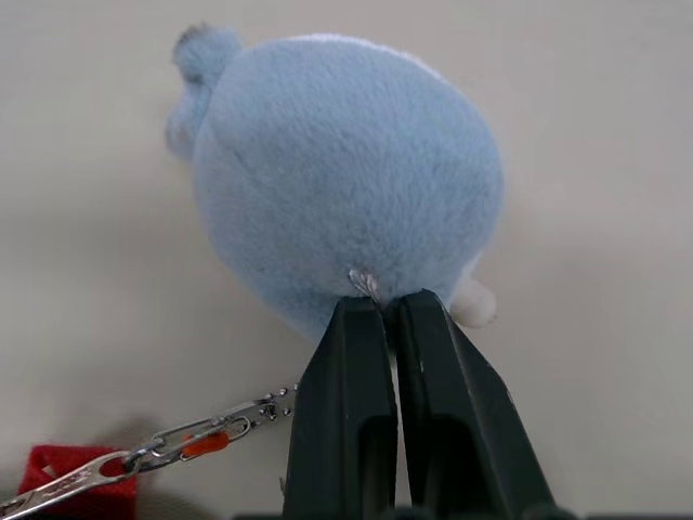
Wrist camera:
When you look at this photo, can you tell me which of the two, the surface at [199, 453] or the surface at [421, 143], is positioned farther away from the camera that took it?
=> The surface at [199, 453]
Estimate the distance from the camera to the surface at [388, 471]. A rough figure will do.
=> 0.07 metres
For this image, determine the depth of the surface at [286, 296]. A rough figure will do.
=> 0.09 metres
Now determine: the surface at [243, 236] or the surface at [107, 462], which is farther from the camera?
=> The surface at [107, 462]
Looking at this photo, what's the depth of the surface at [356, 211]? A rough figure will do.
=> 0.08 metres
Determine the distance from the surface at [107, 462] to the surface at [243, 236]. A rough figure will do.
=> 0.08 metres
